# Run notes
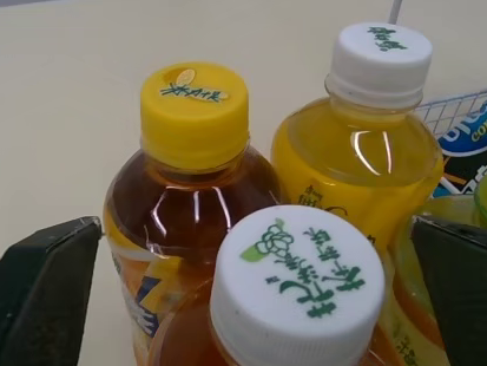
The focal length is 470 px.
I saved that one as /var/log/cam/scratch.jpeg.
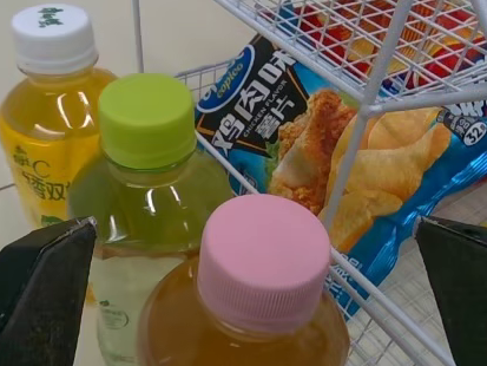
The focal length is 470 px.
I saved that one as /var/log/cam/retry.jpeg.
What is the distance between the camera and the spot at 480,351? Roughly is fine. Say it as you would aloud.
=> Eight centimetres.
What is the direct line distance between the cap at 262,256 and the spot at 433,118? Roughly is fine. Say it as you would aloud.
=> Seventeen centimetres.
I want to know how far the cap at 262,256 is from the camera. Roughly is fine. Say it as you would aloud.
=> Ten centimetres.
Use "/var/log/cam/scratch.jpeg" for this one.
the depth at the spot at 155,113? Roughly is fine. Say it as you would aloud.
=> Eleven centimetres.
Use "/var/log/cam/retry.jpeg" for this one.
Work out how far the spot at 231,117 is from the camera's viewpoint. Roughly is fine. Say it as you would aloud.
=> Twenty-eight centimetres.
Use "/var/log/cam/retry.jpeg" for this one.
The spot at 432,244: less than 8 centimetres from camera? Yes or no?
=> No.
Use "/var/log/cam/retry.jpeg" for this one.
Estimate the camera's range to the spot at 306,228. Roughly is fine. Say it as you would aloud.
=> Eleven centimetres.
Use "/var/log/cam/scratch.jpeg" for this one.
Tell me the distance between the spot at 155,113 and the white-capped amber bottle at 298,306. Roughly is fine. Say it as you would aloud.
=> Six centimetres.
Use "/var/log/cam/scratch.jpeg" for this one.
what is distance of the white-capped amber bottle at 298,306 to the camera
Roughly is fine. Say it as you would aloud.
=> Seven centimetres.
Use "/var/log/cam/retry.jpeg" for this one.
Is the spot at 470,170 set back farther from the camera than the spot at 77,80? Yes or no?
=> Yes.
